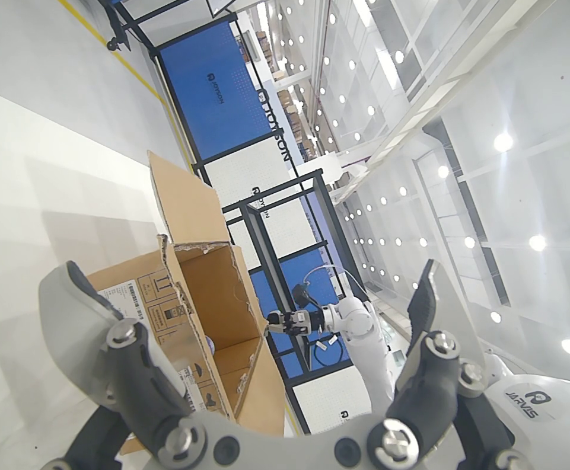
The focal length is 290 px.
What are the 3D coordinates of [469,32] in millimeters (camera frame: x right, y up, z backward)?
(2393, 2640, -3599)

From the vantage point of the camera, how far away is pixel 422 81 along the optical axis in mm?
4508

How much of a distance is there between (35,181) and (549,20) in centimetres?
513.5

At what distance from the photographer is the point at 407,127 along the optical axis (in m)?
5.017

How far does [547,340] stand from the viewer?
416.5 centimetres

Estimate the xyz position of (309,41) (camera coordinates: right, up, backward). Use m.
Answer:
(0.444, 3.531, -5.260)

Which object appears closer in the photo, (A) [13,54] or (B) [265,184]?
(A) [13,54]

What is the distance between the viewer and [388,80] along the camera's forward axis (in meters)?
4.835

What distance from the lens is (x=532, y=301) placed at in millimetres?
4311

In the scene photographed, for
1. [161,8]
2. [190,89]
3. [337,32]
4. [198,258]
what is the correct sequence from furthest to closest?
[337,32] → [190,89] → [161,8] → [198,258]

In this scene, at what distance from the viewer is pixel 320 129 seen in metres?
5.924

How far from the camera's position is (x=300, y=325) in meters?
0.763

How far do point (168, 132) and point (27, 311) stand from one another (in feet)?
10.623

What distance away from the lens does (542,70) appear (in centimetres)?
339.5

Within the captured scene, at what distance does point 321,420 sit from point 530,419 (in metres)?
3.562

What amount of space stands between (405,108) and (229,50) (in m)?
3.103

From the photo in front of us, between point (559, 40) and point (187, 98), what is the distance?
451.1 centimetres

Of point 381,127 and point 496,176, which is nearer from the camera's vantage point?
point 496,176

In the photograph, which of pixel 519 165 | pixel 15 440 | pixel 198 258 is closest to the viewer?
pixel 15 440

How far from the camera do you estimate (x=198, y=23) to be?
3.389 metres

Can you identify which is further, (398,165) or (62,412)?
(398,165)

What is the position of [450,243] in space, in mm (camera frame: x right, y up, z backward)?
(3214, -169, -5405)

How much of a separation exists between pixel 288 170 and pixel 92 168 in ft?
9.728
